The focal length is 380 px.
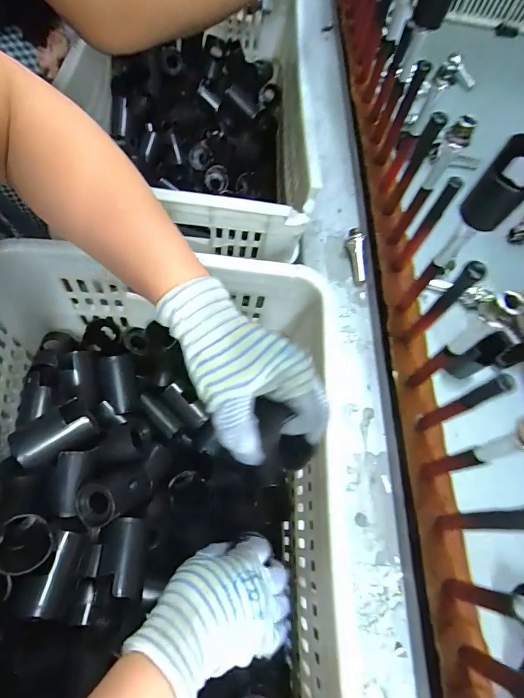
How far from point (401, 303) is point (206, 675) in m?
0.43

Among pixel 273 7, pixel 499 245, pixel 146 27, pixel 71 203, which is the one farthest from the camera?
pixel 273 7

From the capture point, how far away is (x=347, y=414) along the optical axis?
449mm

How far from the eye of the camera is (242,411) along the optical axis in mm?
249

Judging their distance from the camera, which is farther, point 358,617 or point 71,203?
point 358,617

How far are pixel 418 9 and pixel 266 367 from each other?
1.849 ft

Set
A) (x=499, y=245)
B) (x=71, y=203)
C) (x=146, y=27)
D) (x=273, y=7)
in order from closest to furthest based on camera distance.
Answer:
(x=71, y=203)
(x=146, y=27)
(x=499, y=245)
(x=273, y=7)

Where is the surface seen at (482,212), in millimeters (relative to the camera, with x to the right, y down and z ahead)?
(188, -117, 330)

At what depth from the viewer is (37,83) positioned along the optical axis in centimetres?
25.8

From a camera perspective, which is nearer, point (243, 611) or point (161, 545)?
point (243, 611)

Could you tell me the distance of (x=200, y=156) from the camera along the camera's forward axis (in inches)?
29.02

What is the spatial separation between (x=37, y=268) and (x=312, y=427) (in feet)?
1.03

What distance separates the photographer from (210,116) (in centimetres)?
74.6

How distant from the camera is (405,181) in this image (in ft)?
1.73

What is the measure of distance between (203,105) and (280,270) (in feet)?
1.76

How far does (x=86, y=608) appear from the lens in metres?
0.33

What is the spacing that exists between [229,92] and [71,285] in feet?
1.82

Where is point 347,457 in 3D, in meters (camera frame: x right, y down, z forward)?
(0.097, 0.123, 0.428)

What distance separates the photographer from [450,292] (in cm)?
38.5

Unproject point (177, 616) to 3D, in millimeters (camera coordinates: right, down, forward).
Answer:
(-66, 209, 289)

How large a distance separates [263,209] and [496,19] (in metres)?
0.76

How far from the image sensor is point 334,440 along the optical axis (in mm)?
436

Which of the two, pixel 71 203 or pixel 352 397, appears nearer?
pixel 71 203
